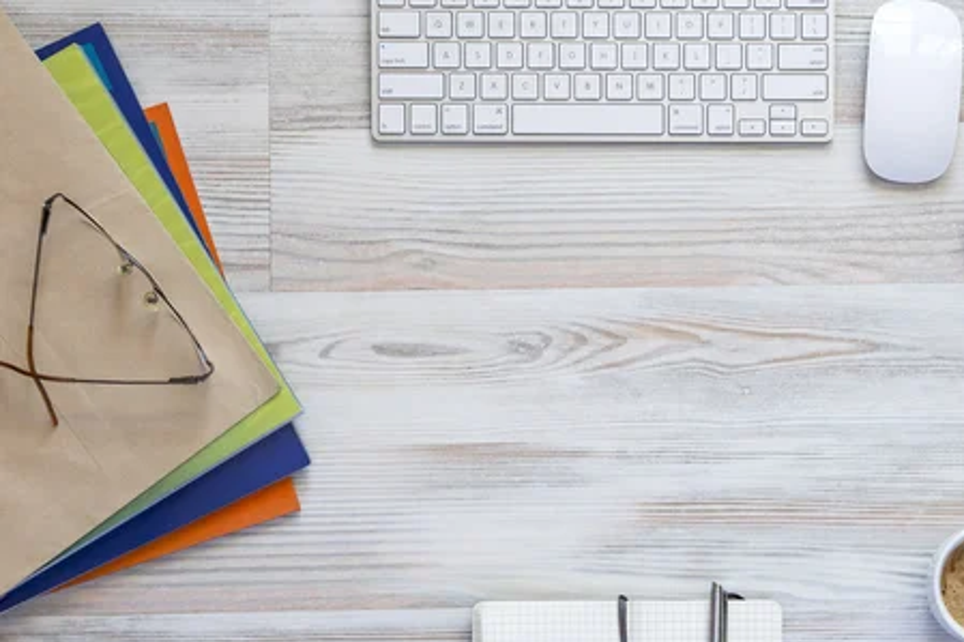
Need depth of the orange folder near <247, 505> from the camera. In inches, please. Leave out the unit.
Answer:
44
